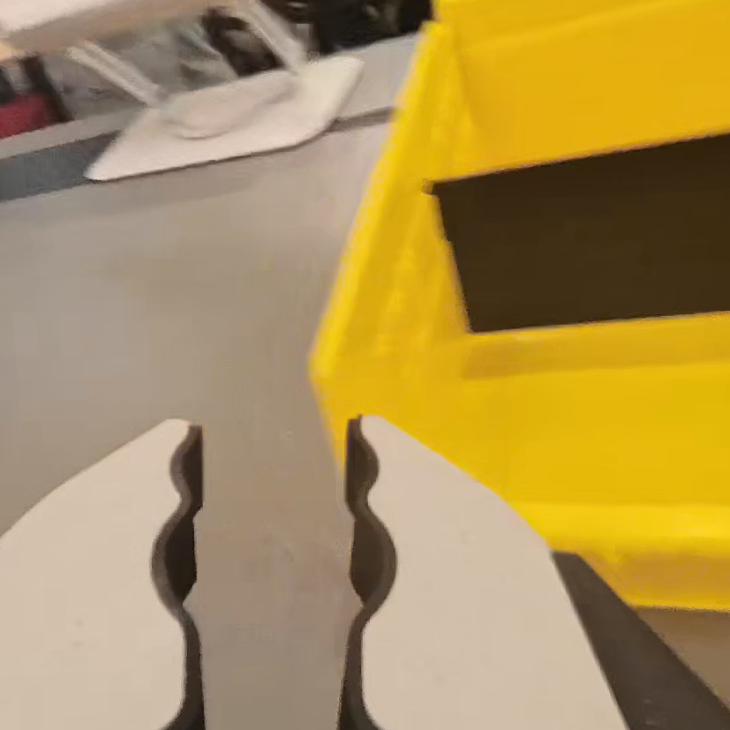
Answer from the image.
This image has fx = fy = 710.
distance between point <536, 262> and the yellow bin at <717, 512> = 0.146 meters
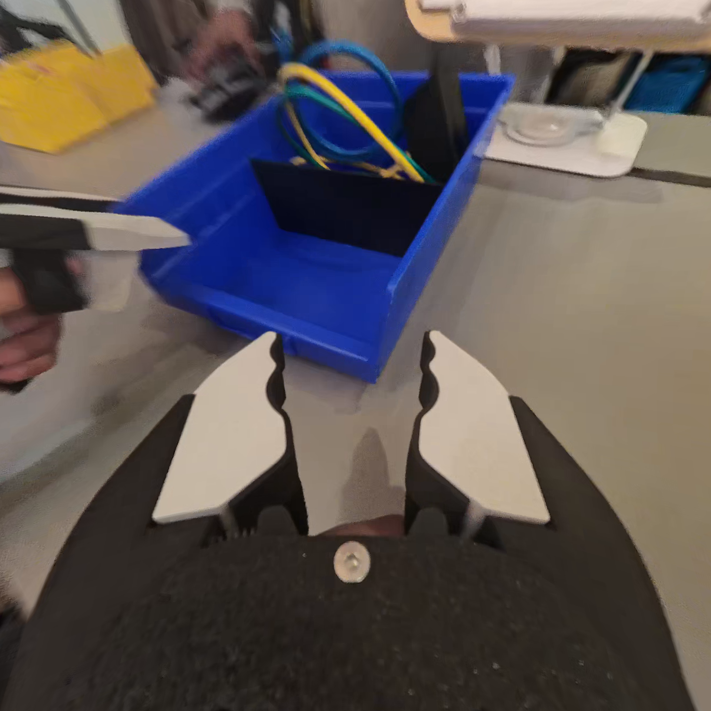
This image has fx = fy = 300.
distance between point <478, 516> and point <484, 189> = 0.391 meters
